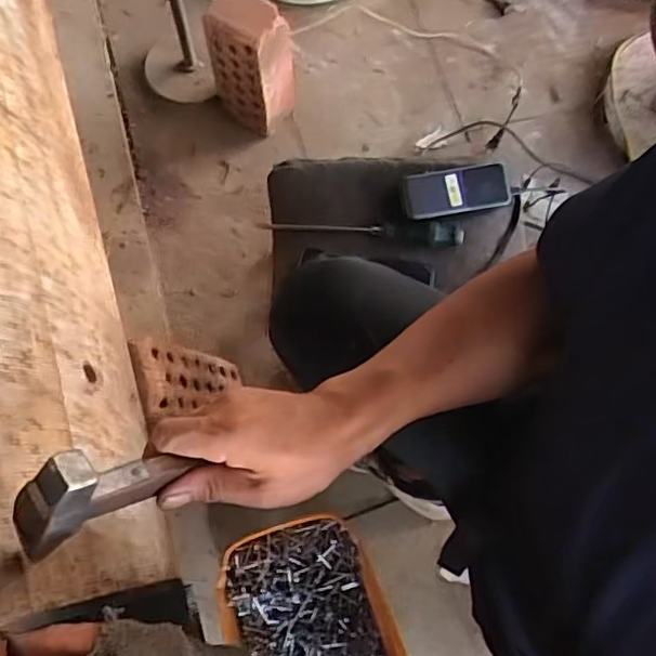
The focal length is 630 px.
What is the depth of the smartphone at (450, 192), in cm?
76.9
